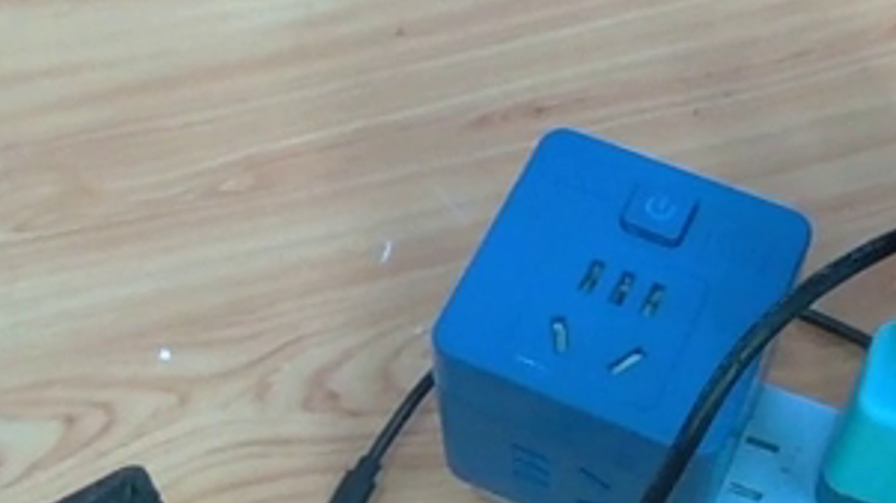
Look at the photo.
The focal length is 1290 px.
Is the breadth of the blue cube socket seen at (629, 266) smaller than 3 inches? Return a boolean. true
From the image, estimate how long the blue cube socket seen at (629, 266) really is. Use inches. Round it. 3 inches
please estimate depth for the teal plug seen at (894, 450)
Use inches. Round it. 10 inches
